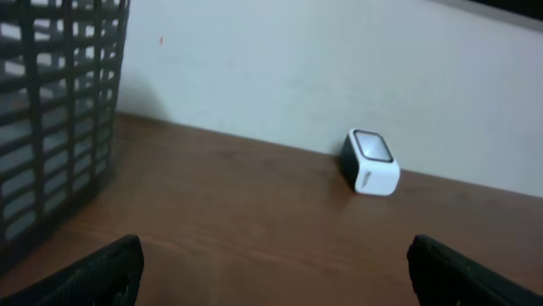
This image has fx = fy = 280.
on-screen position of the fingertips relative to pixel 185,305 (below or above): above
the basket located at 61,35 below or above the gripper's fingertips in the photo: above
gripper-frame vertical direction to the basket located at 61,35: up
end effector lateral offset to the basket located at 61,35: left by 0.17 metres
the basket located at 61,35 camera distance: 0.22 metres
